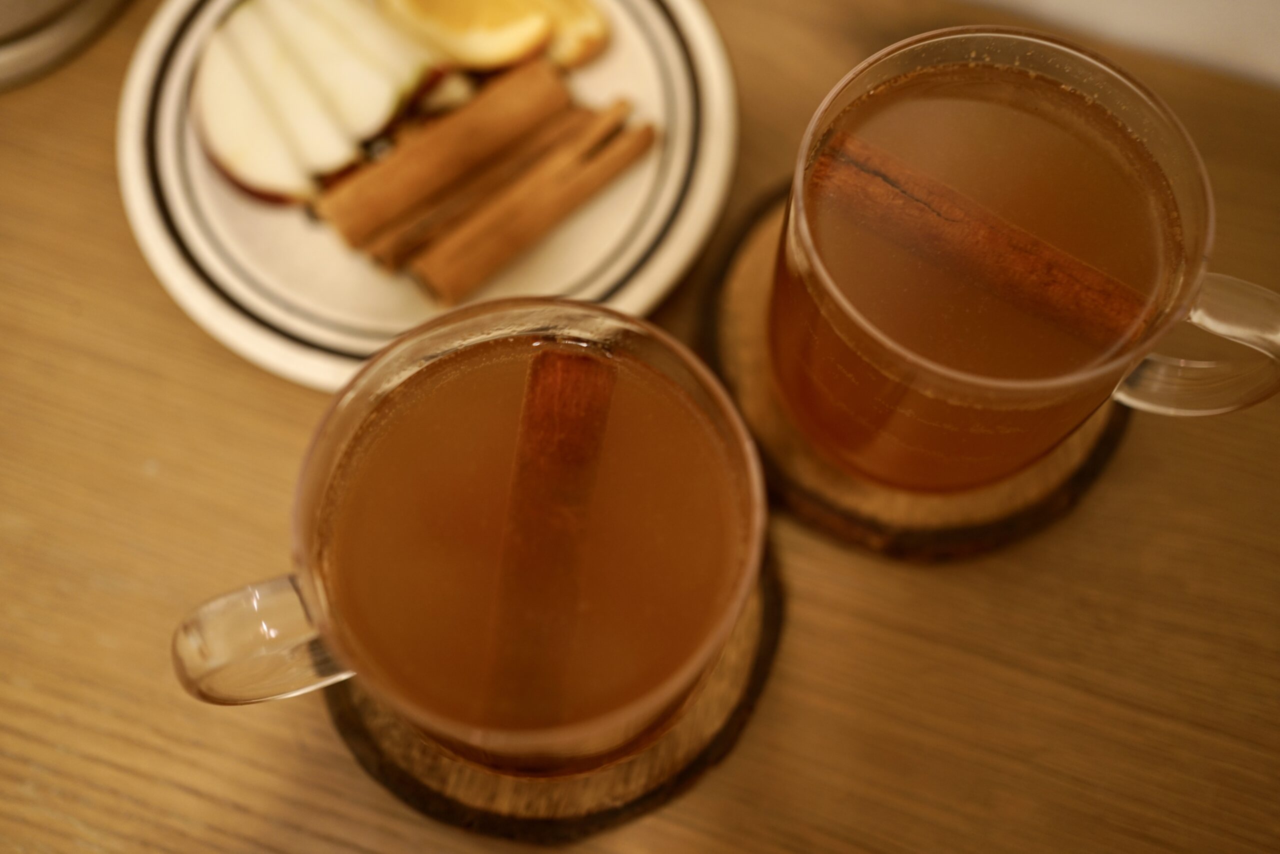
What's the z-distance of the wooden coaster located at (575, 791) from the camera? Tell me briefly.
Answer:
Somewhere near 249 millimeters.
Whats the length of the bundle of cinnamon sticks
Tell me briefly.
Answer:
82 millimeters end to end.
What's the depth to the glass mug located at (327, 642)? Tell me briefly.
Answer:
208 millimeters from the camera.
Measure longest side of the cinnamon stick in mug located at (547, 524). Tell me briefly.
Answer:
Roughly 73 millimeters at its longest.
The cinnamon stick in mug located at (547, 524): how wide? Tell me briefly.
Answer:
Around 15 millimeters across.
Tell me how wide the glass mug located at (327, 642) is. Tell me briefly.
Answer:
Somewhere near 115 millimeters.
